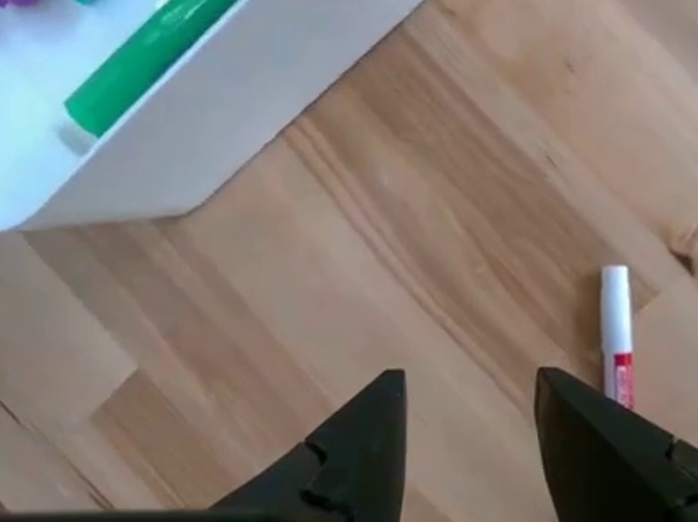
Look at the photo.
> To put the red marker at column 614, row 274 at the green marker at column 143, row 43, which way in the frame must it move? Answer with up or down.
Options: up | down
up
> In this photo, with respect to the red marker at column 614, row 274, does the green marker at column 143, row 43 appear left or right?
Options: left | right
left
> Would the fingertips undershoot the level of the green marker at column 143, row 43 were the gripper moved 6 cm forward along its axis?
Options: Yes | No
Yes
